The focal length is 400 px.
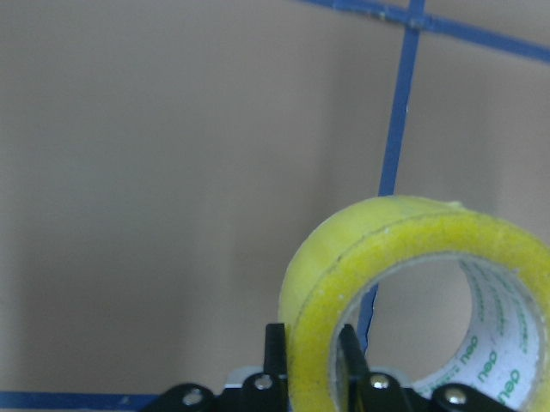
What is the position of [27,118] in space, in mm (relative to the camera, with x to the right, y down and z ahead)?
(-117, -42, 186)

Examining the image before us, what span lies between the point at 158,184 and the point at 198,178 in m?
0.020

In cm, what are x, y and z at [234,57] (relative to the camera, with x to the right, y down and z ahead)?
(-2.2, -7.6, 20.1)

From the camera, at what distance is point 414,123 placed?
225 millimetres

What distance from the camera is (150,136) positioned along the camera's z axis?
0.198 metres

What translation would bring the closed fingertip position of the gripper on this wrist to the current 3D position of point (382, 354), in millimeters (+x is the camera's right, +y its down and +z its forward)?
(51, 31, 78)

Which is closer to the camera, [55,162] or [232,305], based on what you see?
[55,162]

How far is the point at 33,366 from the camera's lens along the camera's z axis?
0.656 ft

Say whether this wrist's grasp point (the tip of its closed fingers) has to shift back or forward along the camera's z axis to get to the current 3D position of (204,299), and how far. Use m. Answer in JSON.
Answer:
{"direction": "forward", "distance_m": 0.053}

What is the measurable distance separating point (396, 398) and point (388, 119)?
0.156 metres

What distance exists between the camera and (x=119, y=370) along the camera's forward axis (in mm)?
209

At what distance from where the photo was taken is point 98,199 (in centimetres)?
19.7

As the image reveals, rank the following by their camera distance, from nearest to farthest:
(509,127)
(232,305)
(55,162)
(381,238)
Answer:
(381,238), (55,162), (232,305), (509,127)

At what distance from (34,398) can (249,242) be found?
0.134 meters

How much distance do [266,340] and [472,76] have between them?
189mm

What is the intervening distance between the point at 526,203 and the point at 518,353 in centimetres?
12.2

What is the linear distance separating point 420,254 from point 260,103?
11.7 cm

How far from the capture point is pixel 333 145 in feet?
0.713

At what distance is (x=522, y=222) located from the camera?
0.247 metres

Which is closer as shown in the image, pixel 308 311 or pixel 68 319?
pixel 308 311

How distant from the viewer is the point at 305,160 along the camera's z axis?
215mm

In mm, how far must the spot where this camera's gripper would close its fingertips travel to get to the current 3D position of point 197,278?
77

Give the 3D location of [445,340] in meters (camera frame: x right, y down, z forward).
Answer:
(0.104, 0.082, 0.245)

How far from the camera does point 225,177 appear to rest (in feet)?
0.681

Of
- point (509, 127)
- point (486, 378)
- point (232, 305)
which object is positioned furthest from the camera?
point (509, 127)

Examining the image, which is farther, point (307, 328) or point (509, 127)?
point (509, 127)

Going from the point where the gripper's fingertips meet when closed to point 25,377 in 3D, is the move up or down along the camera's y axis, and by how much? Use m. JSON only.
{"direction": "down", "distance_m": 0.028}
